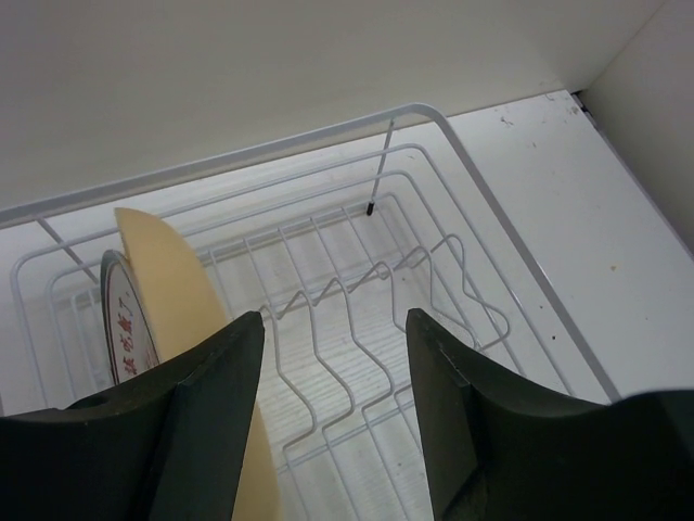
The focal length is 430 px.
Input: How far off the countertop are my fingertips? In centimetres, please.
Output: 20.2 cm
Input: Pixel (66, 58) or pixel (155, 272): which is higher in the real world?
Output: pixel (155, 272)
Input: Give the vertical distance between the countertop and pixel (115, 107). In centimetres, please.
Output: 10.1 cm
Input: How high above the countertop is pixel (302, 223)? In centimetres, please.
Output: 0.0 cm
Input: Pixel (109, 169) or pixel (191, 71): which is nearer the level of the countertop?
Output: pixel (109, 169)
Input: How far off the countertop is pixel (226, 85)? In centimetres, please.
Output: 10.0 cm
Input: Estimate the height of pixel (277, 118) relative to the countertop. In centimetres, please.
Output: 5.4 cm
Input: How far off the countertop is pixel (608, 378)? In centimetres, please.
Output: 0.0 cm
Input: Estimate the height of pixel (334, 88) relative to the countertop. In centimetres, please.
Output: 7.5 cm
